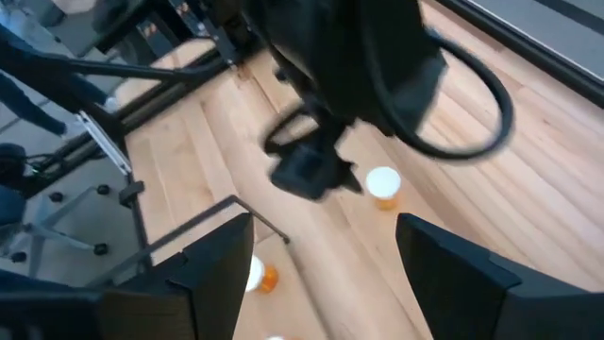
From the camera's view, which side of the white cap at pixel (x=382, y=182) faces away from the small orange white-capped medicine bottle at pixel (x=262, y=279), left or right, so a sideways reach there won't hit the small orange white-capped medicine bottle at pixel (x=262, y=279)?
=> right
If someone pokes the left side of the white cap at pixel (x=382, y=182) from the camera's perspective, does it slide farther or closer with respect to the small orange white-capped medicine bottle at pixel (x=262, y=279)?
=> farther
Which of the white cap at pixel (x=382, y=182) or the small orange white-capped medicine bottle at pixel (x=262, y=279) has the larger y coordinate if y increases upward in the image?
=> the white cap
